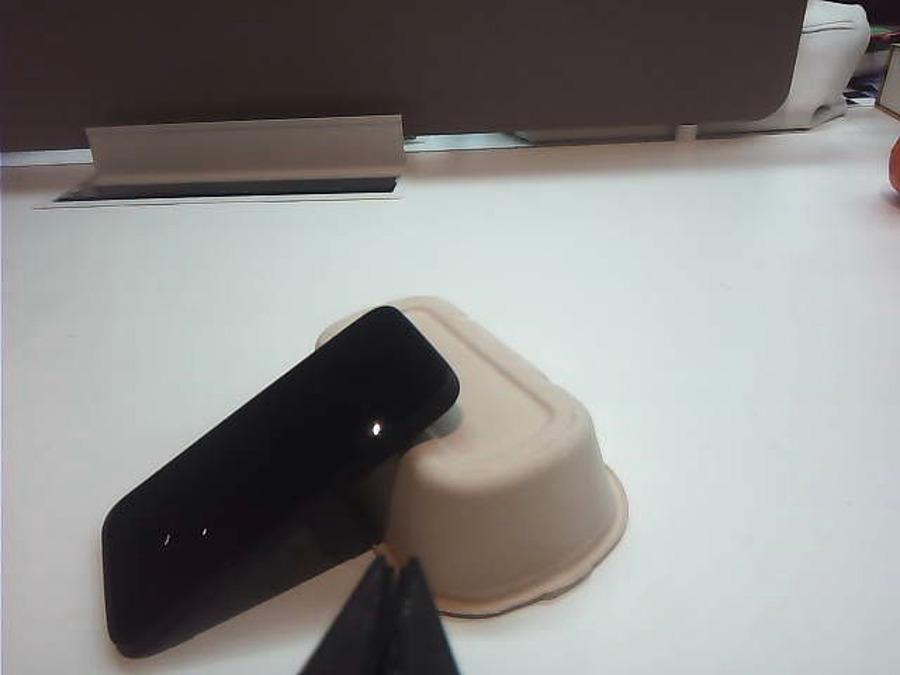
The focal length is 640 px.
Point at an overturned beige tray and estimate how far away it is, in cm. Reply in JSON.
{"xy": [501, 477], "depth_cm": 23.9}
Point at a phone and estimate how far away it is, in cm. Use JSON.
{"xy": [274, 477], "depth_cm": 25.1}
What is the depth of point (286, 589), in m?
0.263
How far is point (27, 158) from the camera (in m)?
0.832
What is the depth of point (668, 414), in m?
0.341
